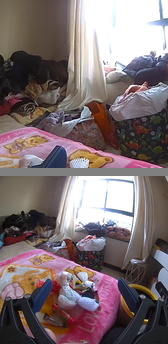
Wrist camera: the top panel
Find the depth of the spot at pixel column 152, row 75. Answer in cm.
149.3 cm.
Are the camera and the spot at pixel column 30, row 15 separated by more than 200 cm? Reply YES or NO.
YES.
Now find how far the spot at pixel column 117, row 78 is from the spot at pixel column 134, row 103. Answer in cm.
72.4 cm.
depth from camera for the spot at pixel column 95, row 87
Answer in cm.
198.0 cm.
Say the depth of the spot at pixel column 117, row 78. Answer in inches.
75.2 in.
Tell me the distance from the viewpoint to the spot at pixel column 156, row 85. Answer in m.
1.386 m.
